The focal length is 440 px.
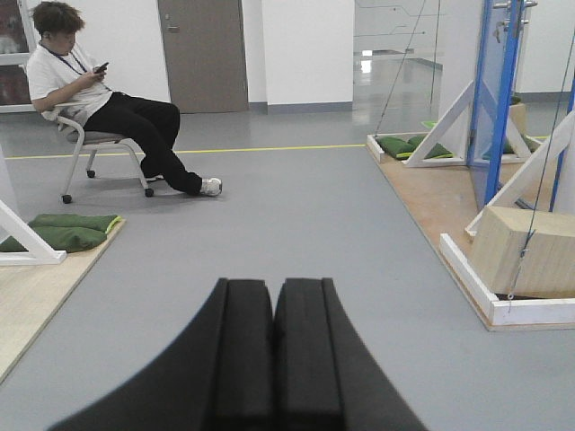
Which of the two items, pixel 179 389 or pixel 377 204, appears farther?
pixel 377 204

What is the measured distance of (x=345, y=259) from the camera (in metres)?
1.939

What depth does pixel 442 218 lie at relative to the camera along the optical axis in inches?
88.57

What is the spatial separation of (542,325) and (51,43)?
2666mm

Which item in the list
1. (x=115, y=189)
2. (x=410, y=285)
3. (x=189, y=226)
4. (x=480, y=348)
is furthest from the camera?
(x=115, y=189)

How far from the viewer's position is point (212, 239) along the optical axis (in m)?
2.190

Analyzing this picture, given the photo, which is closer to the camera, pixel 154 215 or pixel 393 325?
pixel 393 325

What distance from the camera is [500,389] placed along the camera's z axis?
1.234m

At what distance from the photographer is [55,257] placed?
1.988m

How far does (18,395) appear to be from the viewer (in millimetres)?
1312

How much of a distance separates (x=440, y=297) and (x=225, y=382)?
1717 millimetres

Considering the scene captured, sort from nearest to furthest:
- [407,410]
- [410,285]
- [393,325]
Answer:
1. [407,410]
2. [393,325]
3. [410,285]

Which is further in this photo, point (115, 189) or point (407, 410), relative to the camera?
point (115, 189)

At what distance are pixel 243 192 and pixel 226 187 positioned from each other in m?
0.162

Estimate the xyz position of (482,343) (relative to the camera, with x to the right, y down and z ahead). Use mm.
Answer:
(647, 463, 1411)

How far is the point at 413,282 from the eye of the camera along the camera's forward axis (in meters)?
1.753

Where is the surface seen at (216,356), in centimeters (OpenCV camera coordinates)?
(-1.2, 3.2, 8.9)

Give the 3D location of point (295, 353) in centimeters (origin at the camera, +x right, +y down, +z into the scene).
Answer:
(0.4, 3.2, 9.2)

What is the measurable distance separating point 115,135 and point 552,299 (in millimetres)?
2303

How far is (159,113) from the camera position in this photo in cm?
284.7

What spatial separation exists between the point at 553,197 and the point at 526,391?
111.0cm

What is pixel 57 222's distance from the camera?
226.5 cm

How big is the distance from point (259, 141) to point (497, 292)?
272.5cm
